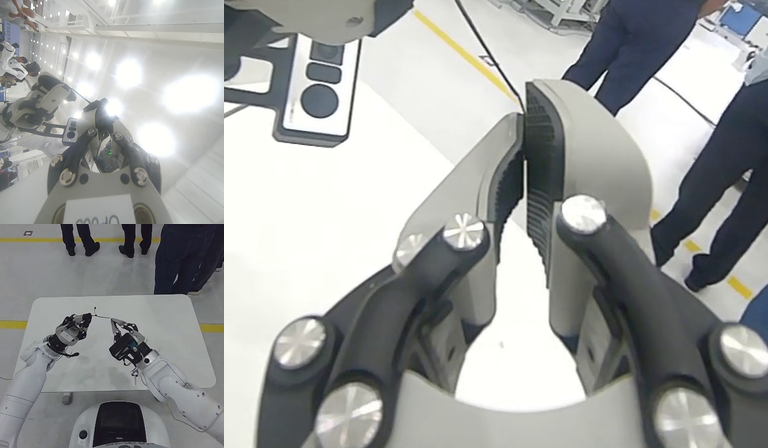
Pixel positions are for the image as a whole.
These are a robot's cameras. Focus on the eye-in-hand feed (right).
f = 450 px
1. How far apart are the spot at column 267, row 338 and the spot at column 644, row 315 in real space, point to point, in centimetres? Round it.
46 centimetres
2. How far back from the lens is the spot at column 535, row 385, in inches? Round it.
22 inches
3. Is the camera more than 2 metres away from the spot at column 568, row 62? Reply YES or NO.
YES
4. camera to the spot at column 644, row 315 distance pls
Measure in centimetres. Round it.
8 centimetres
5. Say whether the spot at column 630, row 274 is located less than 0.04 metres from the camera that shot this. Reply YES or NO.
NO
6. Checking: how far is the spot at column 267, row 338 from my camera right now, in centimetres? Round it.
47 centimetres
